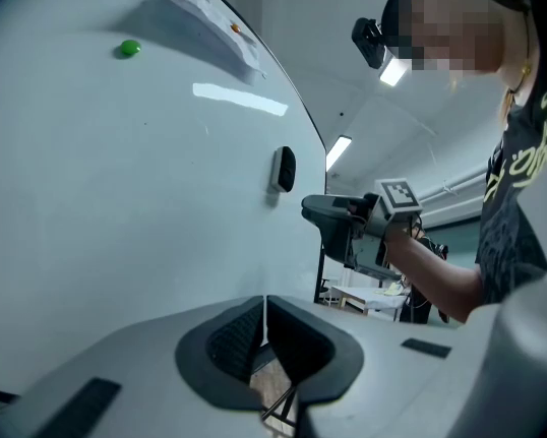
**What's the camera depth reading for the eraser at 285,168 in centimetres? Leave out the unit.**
35.4

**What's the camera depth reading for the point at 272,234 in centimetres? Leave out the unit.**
36.1

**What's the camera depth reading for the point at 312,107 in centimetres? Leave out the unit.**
225.7

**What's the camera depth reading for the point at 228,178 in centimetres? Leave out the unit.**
25.0

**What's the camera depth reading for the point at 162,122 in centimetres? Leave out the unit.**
15.2

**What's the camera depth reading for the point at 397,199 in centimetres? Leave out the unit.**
21.0

